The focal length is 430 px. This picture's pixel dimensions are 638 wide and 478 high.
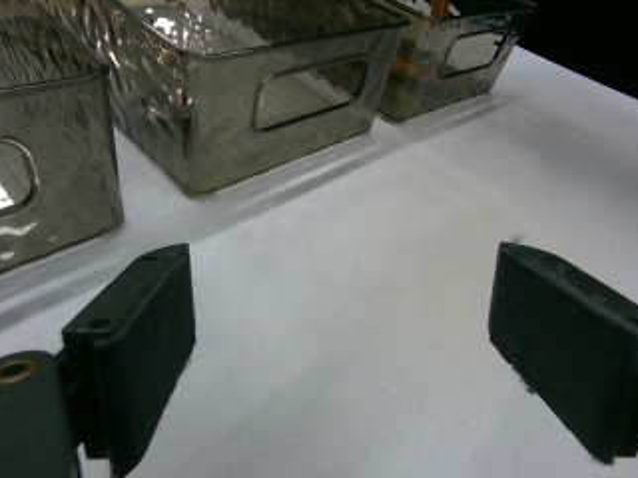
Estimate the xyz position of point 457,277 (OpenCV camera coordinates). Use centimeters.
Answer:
(7.1, 2.0, 22.2)

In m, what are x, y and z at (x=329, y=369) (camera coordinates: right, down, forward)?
(0.004, 0.052, 0.171)

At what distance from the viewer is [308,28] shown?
0.327 meters

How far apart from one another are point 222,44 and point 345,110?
0.165 m

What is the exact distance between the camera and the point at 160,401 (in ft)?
0.254

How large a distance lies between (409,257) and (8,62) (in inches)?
9.99

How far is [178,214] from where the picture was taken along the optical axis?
21.5 centimetres

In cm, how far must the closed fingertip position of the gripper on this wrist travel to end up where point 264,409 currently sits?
7.2

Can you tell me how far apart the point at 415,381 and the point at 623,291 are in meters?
0.147

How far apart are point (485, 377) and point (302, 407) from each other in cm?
8.0

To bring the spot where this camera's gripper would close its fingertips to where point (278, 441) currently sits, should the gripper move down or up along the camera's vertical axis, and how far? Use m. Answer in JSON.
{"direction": "down", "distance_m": 0.062}

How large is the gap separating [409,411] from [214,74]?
0.157 meters

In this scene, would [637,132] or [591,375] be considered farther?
[637,132]

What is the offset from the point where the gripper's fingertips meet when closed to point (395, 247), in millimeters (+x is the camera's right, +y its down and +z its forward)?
(33, -3, 116)

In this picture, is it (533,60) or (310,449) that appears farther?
(533,60)

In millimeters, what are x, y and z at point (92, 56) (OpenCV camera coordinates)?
(-84, -67, 157)

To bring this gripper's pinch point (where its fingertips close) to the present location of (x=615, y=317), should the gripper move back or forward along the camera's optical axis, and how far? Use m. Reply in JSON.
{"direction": "back", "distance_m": 0.046}

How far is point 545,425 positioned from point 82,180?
8.17 inches

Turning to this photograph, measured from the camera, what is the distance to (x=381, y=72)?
26.9 cm

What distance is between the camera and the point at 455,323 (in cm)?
20.1

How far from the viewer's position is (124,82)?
224mm

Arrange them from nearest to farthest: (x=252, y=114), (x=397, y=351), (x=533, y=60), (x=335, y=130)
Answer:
(x=397, y=351) → (x=252, y=114) → (x=335, y=130) → (x=533, y=60)

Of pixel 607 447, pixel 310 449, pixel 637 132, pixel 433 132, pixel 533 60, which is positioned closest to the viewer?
pixel 607 447

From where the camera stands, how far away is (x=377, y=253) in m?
0.224

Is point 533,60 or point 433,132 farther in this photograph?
point 533,60

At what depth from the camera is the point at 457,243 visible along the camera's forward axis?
0.796ft

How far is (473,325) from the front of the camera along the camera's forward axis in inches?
7.95
